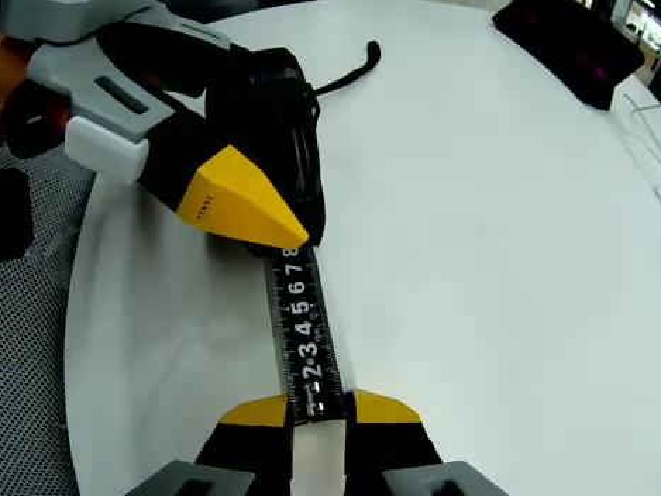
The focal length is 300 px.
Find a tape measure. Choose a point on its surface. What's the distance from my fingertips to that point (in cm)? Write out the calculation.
Where the fingertips would meet: at (329, 380), depth ~ 12.5 cm
Tape measure: at (303, 337), depth ~ 11.8 cm
Ahead = object depth - fingertip depth = 11.8 - 12.5 = -0.7 cm
Right of the fingertips ~ -1.1 cm
Down from the fingertips ~ -2.4 cm
Distance = sqrt(ahead**2 + right**2 + down**2) = sqrt((-0.7)**2 + (-1.1)**2 + (-2.4)**2) = 2.7 cm
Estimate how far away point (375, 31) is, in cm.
29.6
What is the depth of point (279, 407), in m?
0.089
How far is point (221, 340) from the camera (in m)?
0.146
